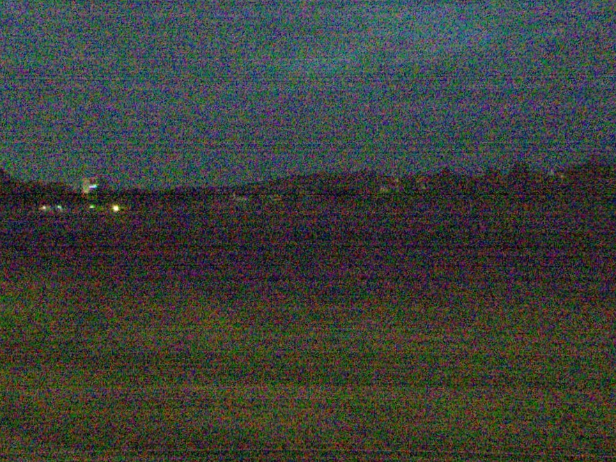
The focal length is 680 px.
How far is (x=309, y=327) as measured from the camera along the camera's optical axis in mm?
11456

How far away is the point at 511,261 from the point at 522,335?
1169 cm

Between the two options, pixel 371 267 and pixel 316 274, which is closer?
pixel 316 274

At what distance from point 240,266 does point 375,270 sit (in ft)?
18.2

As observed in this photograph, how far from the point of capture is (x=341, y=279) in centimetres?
1871

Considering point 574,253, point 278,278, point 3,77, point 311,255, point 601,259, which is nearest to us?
point 3,77

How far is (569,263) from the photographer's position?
828 inches

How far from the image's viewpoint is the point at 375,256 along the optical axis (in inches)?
1018

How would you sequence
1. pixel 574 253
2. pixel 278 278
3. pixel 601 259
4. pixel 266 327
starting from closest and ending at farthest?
pixel 266 327
pixel 278 278
pixel 601 259
pixel 574 253

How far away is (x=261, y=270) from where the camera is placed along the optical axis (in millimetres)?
22202

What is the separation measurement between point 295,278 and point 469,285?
5.11 m

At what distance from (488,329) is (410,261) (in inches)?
501

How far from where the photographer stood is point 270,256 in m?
27.5

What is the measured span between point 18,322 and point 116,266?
20.3 meters

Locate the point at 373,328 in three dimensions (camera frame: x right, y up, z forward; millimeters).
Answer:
(1032, -1507, 11181)

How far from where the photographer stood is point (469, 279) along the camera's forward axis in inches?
695

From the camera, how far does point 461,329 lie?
428 inches

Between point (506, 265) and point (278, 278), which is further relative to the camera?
point (506, 265)

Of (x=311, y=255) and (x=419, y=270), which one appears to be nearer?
(x=419, y=270)

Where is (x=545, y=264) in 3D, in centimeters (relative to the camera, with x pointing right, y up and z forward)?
(690, -93, 2057)

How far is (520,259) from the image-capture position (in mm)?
21802

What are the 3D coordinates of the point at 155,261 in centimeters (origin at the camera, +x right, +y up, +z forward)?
(-603, -117, 2664)

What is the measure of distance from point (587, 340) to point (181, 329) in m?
6.66
